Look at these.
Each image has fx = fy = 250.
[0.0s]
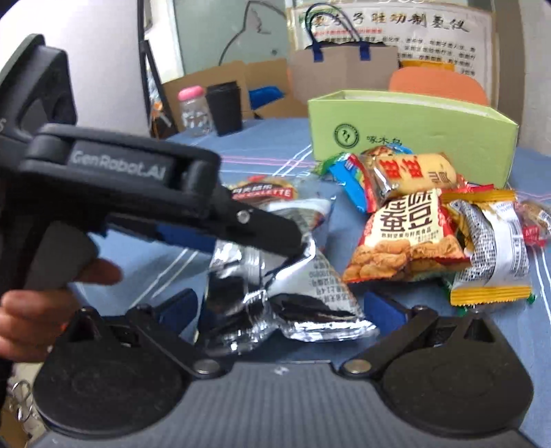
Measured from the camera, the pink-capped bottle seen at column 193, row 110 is 57.4 cm away.
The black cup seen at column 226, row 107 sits 52.5 cm from the camera.
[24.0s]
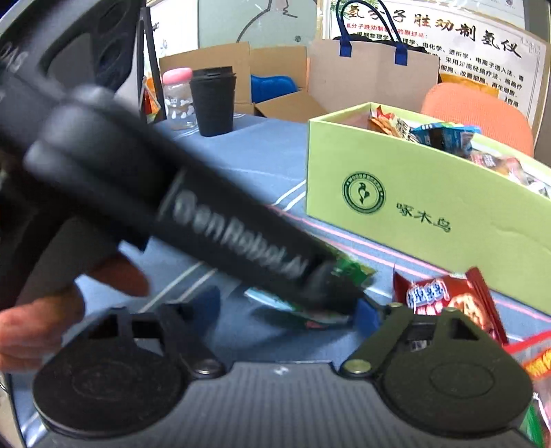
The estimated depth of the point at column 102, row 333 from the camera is 6.6 cm.
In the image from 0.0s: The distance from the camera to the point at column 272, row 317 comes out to 12.0 cm.
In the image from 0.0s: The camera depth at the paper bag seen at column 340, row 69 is 80.0 cm.
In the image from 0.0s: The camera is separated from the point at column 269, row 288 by 12.4 cm.
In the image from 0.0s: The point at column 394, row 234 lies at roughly 15.7 cm from the camera.
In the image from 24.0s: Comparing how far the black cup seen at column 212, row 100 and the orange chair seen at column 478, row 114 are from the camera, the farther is the orange chair.
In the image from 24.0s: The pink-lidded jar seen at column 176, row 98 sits 43.9 cm from the camera.
